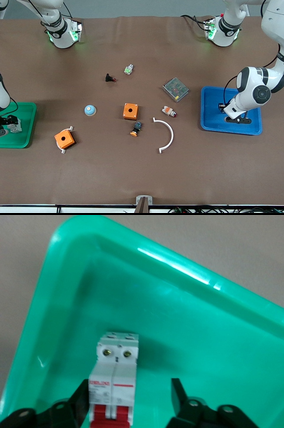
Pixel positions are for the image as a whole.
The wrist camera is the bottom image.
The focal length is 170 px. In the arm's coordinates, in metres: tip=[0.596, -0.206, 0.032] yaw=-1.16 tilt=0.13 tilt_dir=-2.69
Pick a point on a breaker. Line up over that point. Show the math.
Breaker: pixel (113, 383)
Spot straight below the gripper: (131, 384)
Offset right in the picture ≈ -0.011 m
Offset up in the picture ≈ 0.021 m
Picture right, in the arm's axes = (cos(yaw), sin(yaw)) = (cos(-1.16), sin(-1.16)) = (0.399, -0.917)
Picture up, in the arm's axes = (-sin(yaw), cos(yaw)) = (0.917, 0.399)
Move = offset right · picture right + offset up · picture up = -0.011 · (0.399, -0.917) + 0.021 · (0.917, 0.399) = (0.015, 0.018) m
Goal = tip + move = (0.596, -0.206) + (0.015, 0.018) = (0.611, -0.188) m
Length of the move = √(0.015² + 0.018²) = 0.023 m
Lined up already (within 0.02 m)? 0.023 ≥ 0.02, so no
